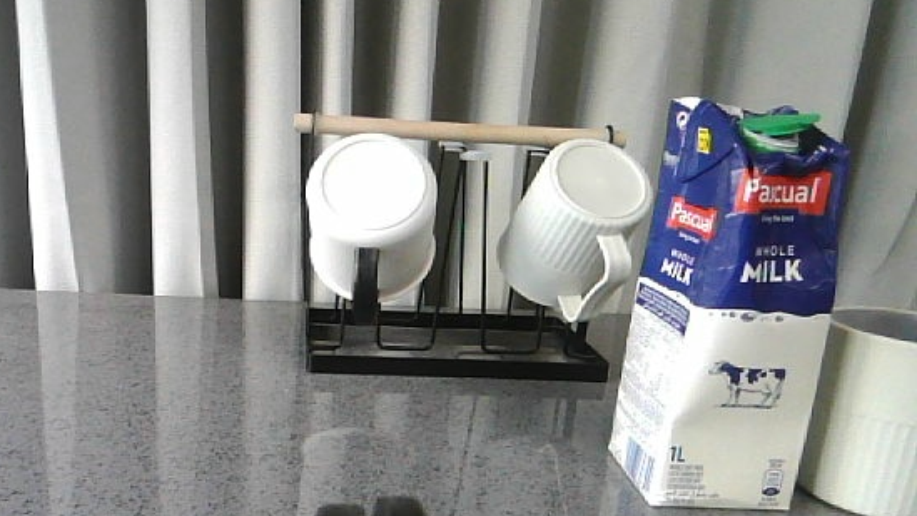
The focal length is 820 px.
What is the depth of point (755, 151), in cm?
38.1
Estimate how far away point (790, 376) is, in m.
0.405
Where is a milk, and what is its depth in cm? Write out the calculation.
Location: (730, 306)
Opposite edges: (696, 506), (769, 111)
Apparent span = √((769 − 696)² + (506 − 111)²) = 402 px
Physical span ≈ 20.0 cm
Depth = focal length × physical span ÷ apparent span = 820 × 20.0 ÷ 402 = 40.8 cm
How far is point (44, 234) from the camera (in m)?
0.748
